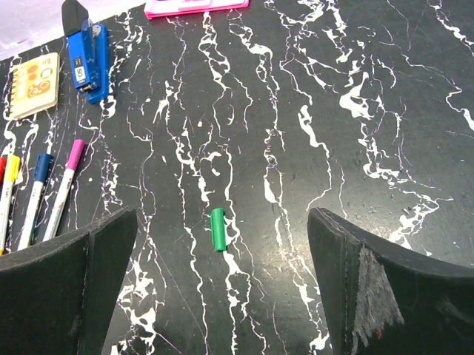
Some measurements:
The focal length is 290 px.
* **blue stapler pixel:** column 85, row 48
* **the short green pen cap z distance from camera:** 0.286 m
